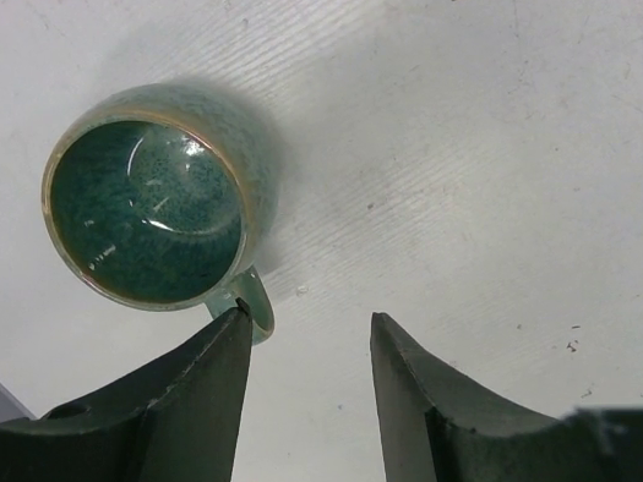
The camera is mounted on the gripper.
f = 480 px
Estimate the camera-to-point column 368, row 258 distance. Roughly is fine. Roughly 31 centimetres
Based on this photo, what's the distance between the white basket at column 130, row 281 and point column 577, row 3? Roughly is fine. No white basket in this image
